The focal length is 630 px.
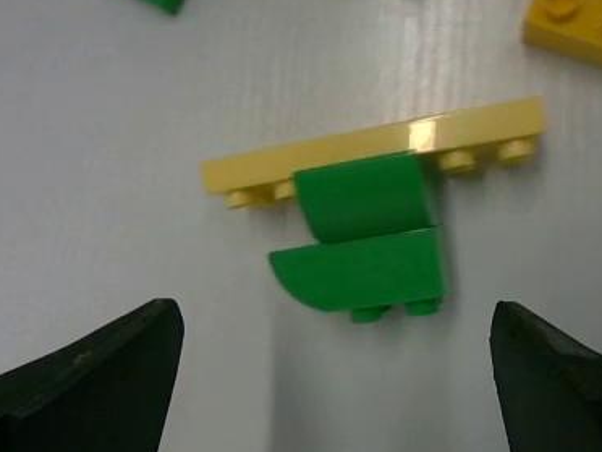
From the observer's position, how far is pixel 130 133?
22.3 cm

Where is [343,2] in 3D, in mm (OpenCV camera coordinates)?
(14, -70, 200)

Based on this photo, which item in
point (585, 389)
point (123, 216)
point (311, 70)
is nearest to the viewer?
point (585, 389)

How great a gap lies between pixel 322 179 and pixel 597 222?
8.5 centimetres

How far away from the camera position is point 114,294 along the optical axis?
0.227 meters

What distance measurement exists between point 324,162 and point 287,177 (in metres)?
0.011

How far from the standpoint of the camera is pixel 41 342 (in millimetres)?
236

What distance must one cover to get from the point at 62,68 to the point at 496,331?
0.572 feet

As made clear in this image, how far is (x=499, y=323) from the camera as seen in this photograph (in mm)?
139

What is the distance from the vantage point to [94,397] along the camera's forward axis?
108mm

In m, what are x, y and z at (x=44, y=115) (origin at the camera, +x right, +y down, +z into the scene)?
(-0.090, -0.039, 0.233)

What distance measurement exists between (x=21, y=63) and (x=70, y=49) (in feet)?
0.067

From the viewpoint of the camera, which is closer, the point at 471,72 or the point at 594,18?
the point at 594,18

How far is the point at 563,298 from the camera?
0.599 feet

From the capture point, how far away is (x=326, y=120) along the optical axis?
0.203 m

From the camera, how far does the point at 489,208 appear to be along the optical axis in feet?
0.618

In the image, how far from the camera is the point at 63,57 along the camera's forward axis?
23.0cm

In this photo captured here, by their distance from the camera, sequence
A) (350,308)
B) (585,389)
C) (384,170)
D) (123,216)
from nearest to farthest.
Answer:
(585,389) < (384,170) < (350,308) < (123,216)

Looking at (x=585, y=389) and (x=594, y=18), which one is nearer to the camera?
(x=585, y=389)

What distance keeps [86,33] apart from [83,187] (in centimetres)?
5.3

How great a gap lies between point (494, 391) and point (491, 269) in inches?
1.48

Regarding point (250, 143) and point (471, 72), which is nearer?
point (471, 72)

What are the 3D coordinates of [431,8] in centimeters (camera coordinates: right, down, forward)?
(4.0, -6.6, 19.2)
